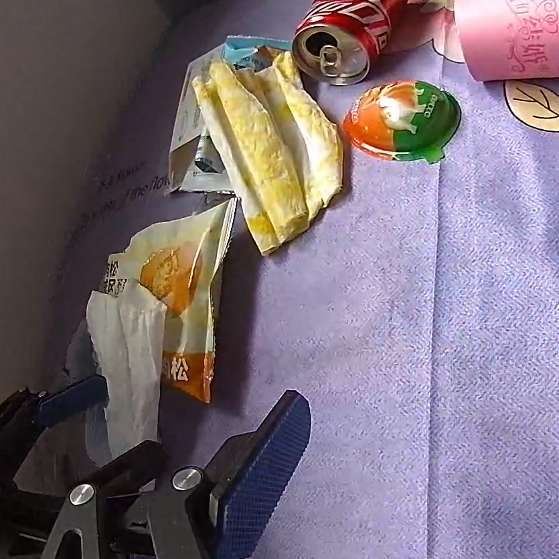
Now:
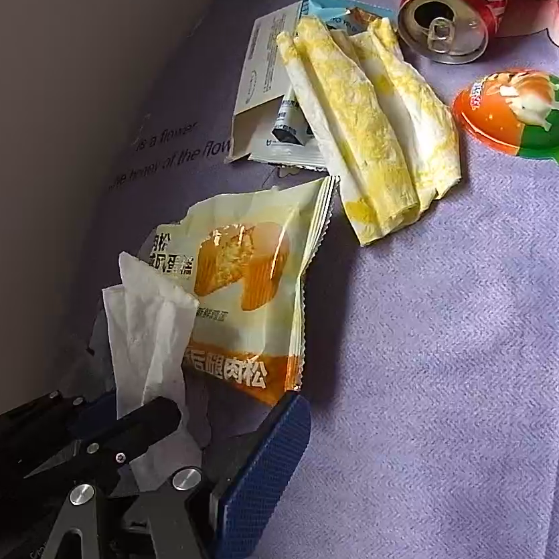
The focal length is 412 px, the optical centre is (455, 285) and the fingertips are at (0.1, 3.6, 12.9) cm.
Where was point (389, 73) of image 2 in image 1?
[287, 102]
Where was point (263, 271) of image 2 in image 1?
[184, 284]
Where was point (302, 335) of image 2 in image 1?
[212, 334]
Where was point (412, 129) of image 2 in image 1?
[305, 148]
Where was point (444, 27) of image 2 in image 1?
[331, 54]
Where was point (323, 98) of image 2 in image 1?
[229, 131]
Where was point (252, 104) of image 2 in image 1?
[184, 141]
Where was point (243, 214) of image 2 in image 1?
[173, 238]
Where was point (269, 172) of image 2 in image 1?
[198, 199]
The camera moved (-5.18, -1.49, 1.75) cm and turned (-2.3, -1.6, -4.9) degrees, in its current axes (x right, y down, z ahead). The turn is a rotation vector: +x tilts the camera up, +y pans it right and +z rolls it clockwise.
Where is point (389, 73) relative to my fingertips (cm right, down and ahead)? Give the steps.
Match in image 1: (287, 102)
Lens distortion: too large to triangulate
Depth ≈ 20.5 cm
Right of the camera ≈ -3.6 cm
Down from the camera ≈ -11.7 cm
Offset = (right, down, depth) − fingertips = (-3.6, -11.7, 20.5) − (0.1, 3.6, 12.9) = (-3.7, -15.3, 7.6) cm
Between the fingers? no
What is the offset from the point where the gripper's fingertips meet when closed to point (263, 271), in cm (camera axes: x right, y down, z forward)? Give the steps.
Match in image 1: (184, 284)
Lens distortion: too large to triangulate
Depth ≈ 17.4 cm
Right of the camera ≈ -8.8 cm
Down from the camera ≈ -0.6 cm
Offset = (right, down, depth) − fingertips = (-8.8, -0.6, 17.4) − (0.1, 3.6, 12.9) = (-8.9, -4.2, 4.5) cm
Between the fingers? no
